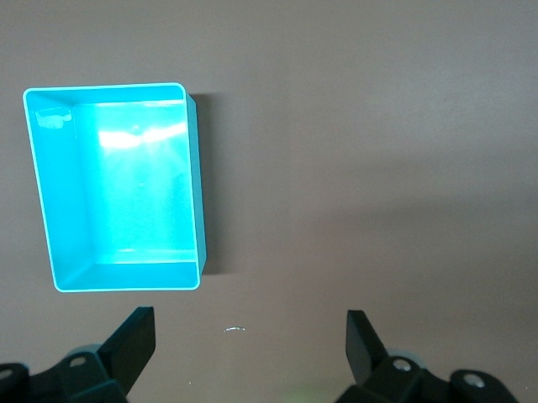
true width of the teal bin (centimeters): 25.8
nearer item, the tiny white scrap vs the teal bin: teal bin
